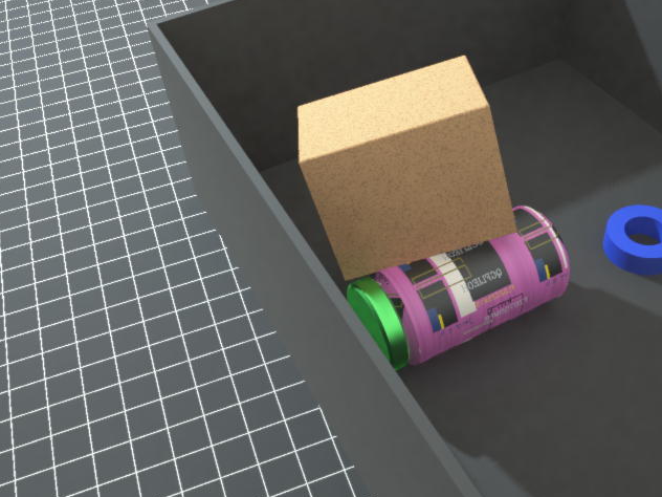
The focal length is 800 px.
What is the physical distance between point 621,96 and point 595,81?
0.038 m

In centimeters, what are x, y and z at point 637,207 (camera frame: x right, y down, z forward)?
(24.3, -3.3, 62.6)

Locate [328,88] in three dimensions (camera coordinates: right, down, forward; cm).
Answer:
(-0.2, -14.0, 70.5)

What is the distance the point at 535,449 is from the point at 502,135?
324 millimetres

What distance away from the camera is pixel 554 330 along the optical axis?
0.574 m

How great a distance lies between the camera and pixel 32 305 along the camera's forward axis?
0.647 metres

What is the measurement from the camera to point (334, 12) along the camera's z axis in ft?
2.163

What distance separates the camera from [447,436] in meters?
0.523

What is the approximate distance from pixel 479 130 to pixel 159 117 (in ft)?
1.379

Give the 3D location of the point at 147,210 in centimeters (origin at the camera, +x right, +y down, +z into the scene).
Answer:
(-16.1, -3.4, 71.3)

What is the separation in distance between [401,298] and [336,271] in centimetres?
12.5

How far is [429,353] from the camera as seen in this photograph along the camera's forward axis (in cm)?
53.4

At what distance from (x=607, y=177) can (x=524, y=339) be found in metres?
0.194

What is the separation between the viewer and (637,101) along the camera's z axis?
728mm

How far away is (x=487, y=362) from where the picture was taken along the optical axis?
1.839 feet

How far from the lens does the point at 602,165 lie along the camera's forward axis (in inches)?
27.27

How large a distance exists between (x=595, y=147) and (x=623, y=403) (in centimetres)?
27.0

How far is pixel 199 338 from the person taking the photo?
0.606 m
